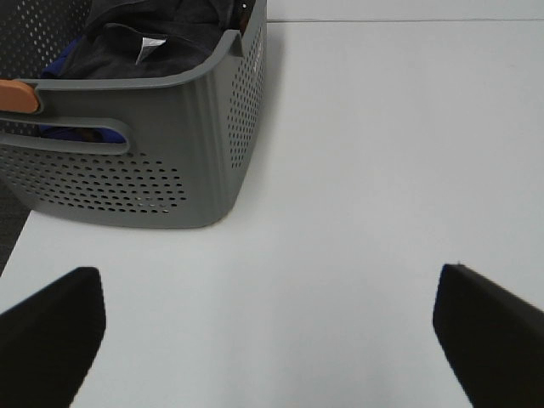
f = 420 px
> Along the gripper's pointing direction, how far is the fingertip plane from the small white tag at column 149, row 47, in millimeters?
372 millimeters
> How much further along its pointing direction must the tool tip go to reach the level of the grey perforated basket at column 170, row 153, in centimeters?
22.1 centimeters
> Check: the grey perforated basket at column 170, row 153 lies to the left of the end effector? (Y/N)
Y
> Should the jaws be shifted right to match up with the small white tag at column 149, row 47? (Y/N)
N
